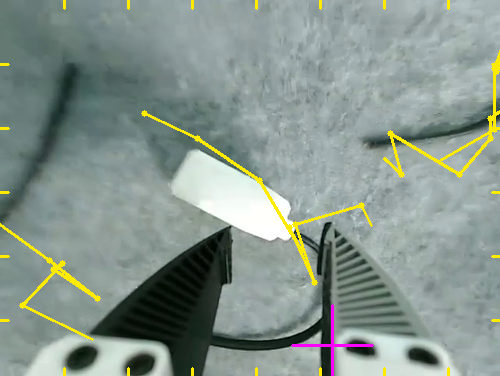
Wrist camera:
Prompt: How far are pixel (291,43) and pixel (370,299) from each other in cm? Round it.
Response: 11 cm

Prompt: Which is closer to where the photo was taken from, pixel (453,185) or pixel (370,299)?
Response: pixel (370,299)

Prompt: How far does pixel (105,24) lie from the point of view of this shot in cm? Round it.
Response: 16 cm

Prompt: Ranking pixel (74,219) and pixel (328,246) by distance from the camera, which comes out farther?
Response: pixel (74,219)

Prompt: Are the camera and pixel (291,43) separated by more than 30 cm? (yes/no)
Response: no

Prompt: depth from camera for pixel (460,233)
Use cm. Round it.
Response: 17 cm

